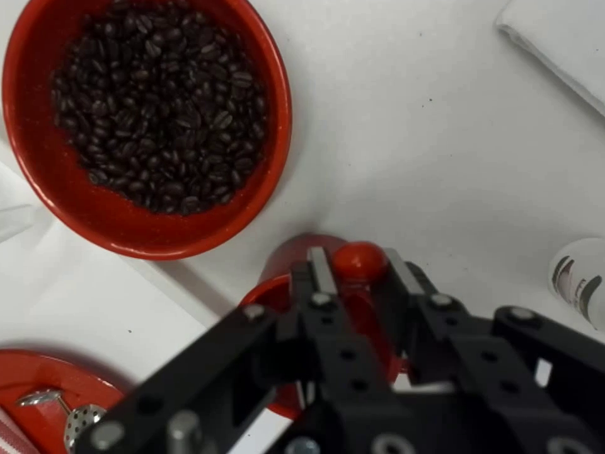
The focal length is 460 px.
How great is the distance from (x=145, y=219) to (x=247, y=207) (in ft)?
0.260

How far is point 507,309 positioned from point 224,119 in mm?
184

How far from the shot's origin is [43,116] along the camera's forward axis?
10.45 inches

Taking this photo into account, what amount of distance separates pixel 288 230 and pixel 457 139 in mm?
116

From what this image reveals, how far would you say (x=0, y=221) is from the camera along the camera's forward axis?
0.897 feet

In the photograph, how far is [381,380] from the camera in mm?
93

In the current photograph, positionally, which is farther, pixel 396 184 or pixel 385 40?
pixel 396 184

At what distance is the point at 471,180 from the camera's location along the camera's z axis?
0.287 m

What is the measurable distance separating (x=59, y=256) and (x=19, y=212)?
2.00 inches

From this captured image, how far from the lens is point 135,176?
289 mm

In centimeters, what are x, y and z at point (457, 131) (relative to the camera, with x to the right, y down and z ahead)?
(9.1, -5.6, 28.0)

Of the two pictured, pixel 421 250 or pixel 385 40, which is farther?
pixel 421 250

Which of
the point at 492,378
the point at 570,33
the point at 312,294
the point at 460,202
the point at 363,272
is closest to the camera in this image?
the point at 492,378

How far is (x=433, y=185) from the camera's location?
0.952 feet

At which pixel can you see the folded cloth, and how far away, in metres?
[600, 56], 0.247 metres

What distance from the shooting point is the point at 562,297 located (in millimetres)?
285

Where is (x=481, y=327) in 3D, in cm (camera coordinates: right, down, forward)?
(4.6, 2.6, 12.5)

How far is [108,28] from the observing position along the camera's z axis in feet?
0.835
